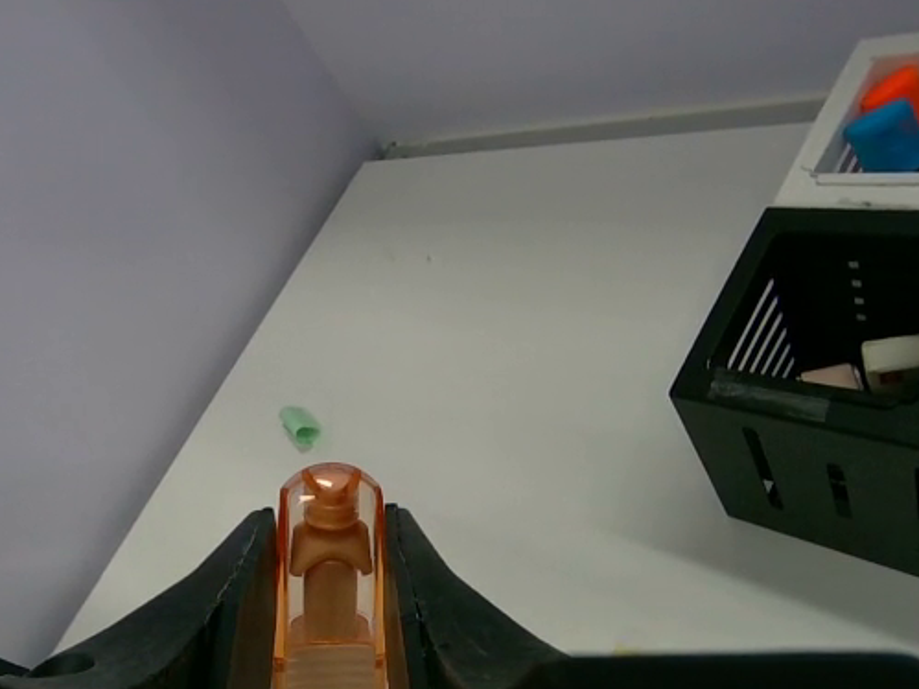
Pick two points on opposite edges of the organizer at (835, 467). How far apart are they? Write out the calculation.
Actual size: about 15.8 cm
Edge pixels: (806, 210), (806, 538)
Size in the image = 538 - 210 = 328 px
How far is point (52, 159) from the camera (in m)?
0.622
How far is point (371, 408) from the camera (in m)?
0.609
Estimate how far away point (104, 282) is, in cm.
67.5
